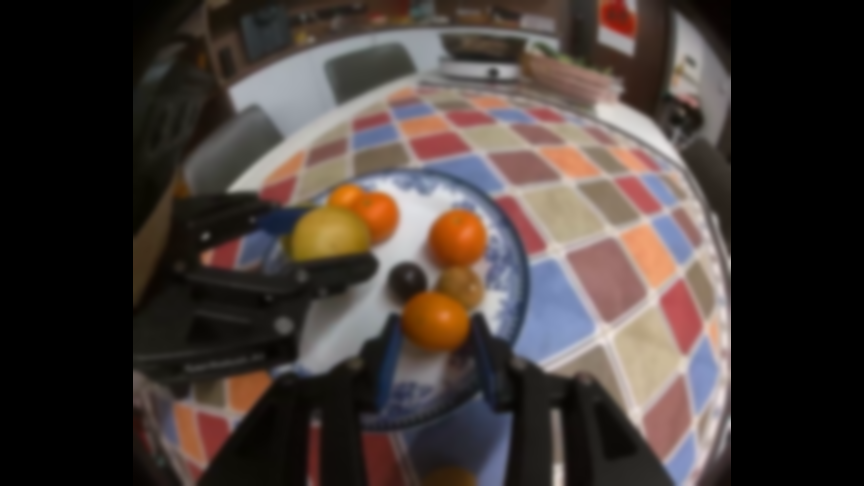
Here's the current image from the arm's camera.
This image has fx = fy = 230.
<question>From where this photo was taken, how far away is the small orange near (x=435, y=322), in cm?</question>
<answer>roughly 10.7 cm</answer>
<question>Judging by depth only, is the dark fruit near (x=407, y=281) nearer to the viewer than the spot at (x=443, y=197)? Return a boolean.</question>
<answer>true</answer>
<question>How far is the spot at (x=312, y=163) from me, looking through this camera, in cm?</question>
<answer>roughly 27.8 cm</answer>
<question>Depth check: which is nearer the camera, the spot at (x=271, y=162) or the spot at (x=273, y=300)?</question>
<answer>the spot at (x=273, y=300)</answer>
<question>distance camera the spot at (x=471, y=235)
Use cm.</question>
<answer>roughly 13.9 cm</answer>
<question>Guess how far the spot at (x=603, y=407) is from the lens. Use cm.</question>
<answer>roughly 4.7 cm</answer>
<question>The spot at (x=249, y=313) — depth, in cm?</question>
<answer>roughly 5.7 cm</answer>
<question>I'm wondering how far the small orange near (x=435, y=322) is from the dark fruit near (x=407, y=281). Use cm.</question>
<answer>roughly 3.8 cm</answer>
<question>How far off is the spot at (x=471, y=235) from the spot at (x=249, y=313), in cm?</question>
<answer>roughly 12.2 cm</answer>
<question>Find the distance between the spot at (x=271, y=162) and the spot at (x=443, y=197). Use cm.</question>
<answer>roughly 34.6 cm</answer>
